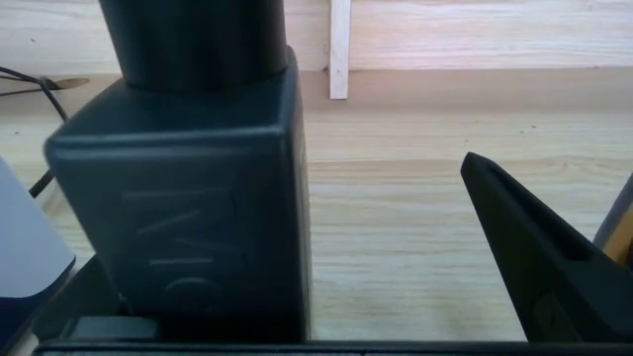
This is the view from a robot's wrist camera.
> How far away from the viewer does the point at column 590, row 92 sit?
0.317 m.
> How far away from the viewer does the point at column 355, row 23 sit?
0.381 m.
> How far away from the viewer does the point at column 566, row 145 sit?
0.232 m.
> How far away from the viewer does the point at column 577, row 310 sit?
0.067 m.
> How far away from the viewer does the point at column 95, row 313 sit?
0.064 m.
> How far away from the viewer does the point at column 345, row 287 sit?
0.142 m.
